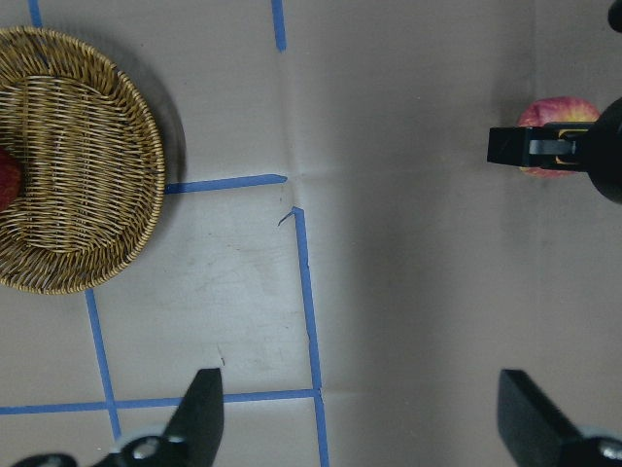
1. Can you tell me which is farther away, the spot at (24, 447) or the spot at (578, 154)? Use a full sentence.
For the spot at (24, 447) versus the spot at (578, 154), the deeper object is the spot at (24, 447).
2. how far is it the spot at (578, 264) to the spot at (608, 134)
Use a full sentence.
The real-world distance between the spot at (578, 264) and the spot at (608, 134) is approximately 23.3 centimetres.
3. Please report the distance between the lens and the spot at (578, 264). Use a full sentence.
Relative to the camera, the spot at (578, 264) sits at a depth of 45.5 centimetres.
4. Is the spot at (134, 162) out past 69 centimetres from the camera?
No.
